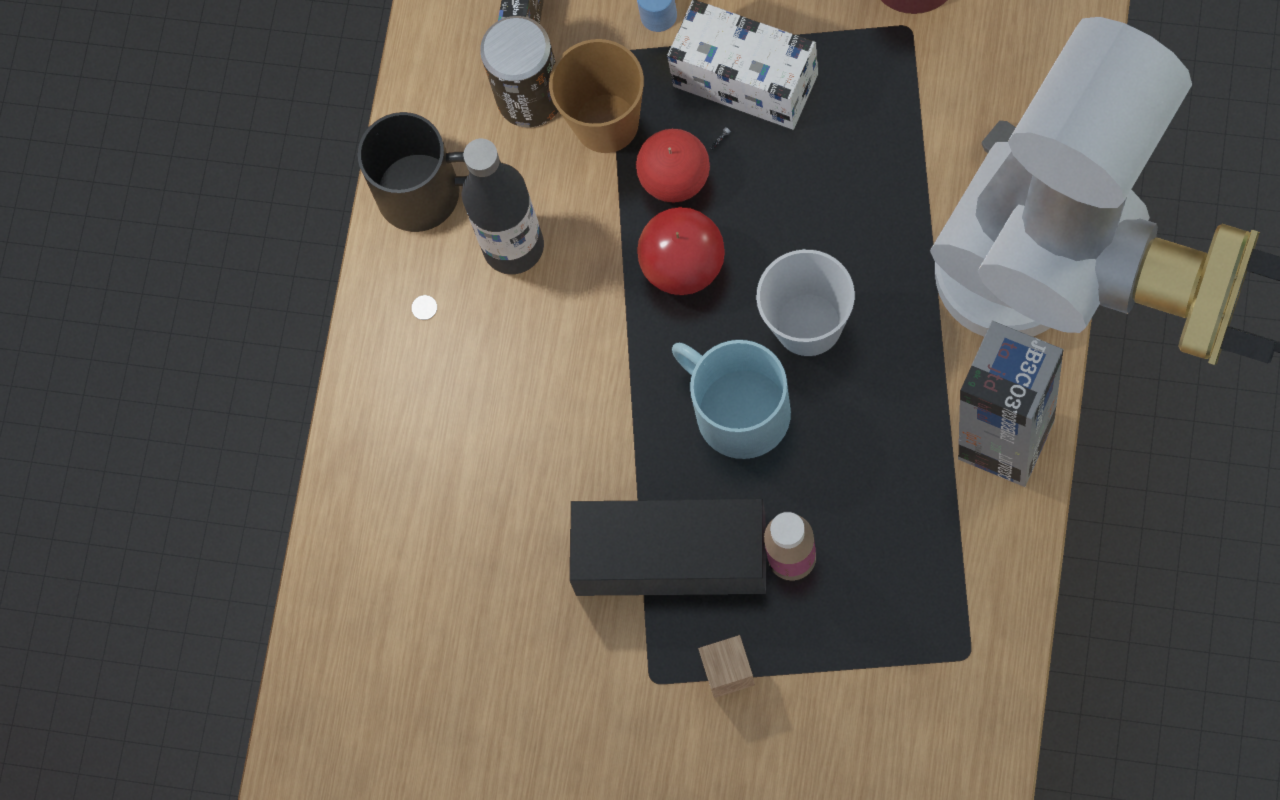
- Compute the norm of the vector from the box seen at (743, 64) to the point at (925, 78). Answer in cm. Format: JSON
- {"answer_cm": 19}
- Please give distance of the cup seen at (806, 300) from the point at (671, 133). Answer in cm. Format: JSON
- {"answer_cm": 20}
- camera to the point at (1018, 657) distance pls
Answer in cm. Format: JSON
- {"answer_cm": 286}
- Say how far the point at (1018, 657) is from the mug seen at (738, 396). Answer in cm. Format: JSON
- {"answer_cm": 36}
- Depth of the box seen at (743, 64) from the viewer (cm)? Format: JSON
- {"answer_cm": 298}
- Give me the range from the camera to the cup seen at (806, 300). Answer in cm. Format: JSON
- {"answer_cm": 298}
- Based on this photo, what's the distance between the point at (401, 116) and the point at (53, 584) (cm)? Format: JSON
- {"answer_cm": 97}
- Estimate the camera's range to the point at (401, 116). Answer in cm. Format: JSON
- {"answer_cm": 297}
